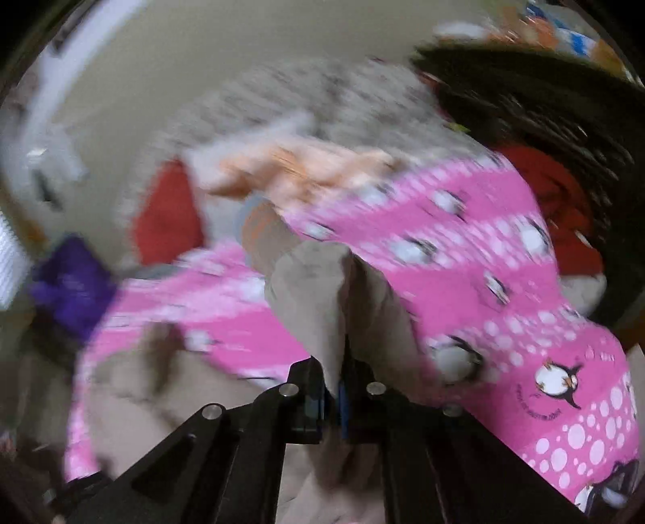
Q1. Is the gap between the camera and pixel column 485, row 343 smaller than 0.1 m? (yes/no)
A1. no

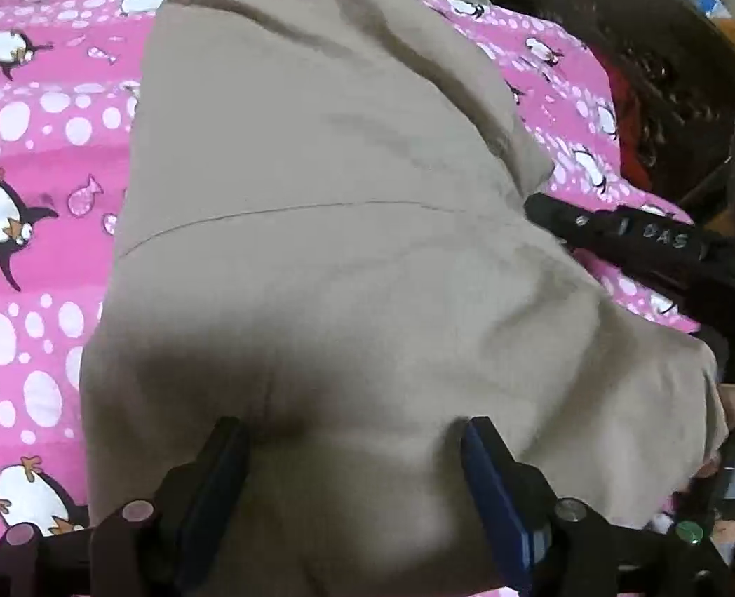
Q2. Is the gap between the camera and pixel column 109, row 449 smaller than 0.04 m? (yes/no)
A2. no

